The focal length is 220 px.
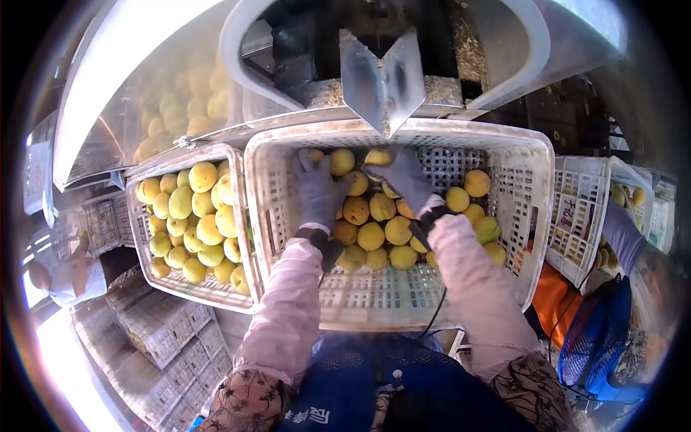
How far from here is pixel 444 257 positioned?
0.350m

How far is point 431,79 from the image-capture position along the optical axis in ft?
0.653

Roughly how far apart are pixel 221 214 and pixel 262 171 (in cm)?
13.7

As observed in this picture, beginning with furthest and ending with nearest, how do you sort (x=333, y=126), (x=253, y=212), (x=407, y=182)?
(x=407, y=182) > (x=253, y=212) > (x=333, y=126)

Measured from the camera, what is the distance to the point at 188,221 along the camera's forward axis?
0.469 meters

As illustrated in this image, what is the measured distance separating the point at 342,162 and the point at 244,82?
40.2 centimetres

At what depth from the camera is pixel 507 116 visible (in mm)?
1122

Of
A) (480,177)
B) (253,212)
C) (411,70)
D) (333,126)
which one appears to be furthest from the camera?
(480,177)

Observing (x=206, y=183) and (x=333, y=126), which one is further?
(x=206, y=183)

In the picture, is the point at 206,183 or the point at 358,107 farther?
the point at 206,183

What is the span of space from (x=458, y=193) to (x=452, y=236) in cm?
21.0

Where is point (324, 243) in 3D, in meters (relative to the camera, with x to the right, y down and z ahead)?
(-0.058, 0.040, 0.415)

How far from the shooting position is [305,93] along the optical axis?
0.738 feet

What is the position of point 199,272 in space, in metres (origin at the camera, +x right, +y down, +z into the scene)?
(-0.435, 0.142, 0.491)

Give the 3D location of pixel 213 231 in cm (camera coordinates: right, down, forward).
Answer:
(-31.9, 2.2, 42.4)

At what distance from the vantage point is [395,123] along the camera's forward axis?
8.50 inches

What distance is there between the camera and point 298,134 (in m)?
0.305

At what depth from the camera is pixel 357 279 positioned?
0.545 meters

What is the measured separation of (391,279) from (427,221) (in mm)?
218

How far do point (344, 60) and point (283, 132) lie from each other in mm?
161

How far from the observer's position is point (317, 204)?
16.41 inches

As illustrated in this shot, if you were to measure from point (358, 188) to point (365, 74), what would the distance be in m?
0.346
